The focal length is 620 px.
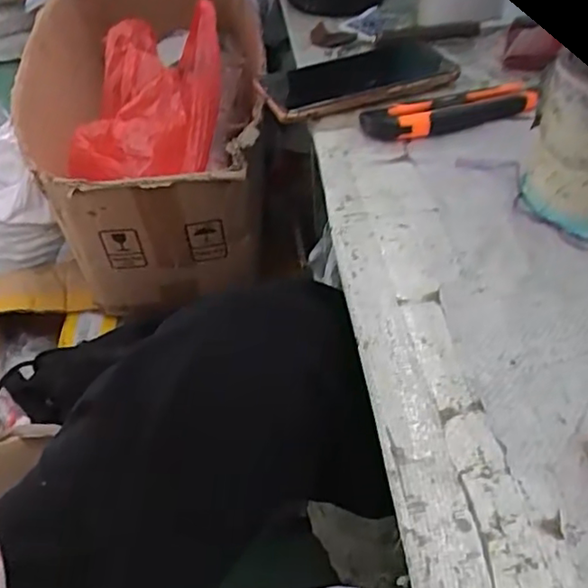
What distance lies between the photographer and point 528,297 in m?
0.36

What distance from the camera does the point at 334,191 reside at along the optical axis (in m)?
0.43

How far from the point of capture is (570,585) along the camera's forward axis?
248mm

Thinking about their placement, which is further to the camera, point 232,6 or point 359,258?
point 232,6

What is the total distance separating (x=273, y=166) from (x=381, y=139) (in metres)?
0.35

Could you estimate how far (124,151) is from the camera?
673 mm

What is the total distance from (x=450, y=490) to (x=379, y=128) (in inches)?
11.41

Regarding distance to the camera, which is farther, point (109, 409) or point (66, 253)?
point (66, 253)

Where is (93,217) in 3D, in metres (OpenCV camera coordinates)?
(-0.210, -0.080, 0.653)

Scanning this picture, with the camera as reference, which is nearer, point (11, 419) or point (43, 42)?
point (11, 419)

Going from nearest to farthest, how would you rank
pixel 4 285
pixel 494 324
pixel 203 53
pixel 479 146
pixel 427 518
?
pixel 427 518 < pixel 494 324 < pixel 479 146 < pixel 203 53 < pixel 4 285

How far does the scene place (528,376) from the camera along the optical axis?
12.66 inches

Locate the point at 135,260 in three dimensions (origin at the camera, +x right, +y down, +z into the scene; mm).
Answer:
(-180, -39, 710)

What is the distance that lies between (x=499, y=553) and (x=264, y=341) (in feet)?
0.54

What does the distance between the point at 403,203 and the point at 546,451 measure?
19.1cm

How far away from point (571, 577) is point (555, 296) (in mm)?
161

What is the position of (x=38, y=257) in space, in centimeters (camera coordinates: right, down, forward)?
(-36.5, -5.2, 88.9)

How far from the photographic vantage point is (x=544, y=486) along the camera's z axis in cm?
27.7

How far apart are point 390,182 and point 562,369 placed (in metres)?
0.18

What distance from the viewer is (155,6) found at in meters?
0.93

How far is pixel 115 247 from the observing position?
694 mm

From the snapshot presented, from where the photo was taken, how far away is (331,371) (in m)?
0.36

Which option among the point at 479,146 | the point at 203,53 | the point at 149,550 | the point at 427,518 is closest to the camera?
the point at 427,518
